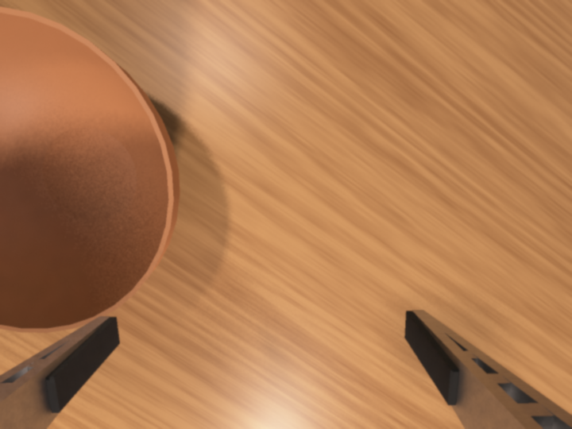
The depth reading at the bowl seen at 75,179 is 0.27 m.
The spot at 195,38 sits 0.25 m from the camera.
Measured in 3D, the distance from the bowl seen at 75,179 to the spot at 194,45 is 0.15 m.
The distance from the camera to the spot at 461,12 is 0.25 m.
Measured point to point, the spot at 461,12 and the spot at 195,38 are 0.21 m apart.
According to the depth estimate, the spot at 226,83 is 0.26 m from the camera.
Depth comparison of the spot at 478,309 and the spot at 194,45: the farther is the spot at 478,309.
